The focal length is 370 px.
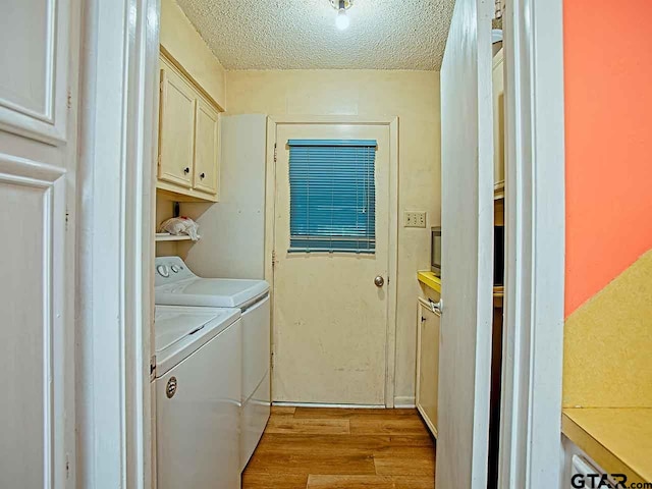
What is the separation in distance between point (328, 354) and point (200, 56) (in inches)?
81.0

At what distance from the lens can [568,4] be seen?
0.77 metres

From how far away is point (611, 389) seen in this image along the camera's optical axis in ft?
2.50

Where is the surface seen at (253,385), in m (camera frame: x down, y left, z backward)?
(0.78, 0.40, -2.05)

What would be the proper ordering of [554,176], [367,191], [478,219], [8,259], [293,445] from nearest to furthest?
[8,259]
[554,176]
[478,219]
[293,445]
[367,191]

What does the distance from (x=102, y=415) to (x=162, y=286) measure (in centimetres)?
130

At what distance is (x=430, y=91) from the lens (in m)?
2.59

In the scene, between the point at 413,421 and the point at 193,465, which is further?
the point at 413,421

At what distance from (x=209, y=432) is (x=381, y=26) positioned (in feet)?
7.04

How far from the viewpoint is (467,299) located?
1.02 m

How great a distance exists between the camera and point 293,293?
264 centimetres

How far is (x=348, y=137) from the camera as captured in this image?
260 centimetres

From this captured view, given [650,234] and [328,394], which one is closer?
[650,234]

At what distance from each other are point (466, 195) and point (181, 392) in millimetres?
1030

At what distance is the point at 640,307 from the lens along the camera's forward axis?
0.76 m

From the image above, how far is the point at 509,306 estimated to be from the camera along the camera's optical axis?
0.80 meters

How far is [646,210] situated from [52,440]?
125 centimetres

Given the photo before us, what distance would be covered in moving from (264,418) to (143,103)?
2033 millimetres

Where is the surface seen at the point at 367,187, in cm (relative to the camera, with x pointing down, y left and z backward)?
(-39, -29, -258)

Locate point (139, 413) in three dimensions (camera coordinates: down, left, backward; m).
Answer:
(0.37, 0.41, -0.81)

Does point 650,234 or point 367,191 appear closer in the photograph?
point 650,234

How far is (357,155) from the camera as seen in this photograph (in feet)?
8.46

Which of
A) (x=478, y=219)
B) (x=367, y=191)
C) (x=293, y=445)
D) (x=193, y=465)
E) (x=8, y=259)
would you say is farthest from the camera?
(x=367, y=191)
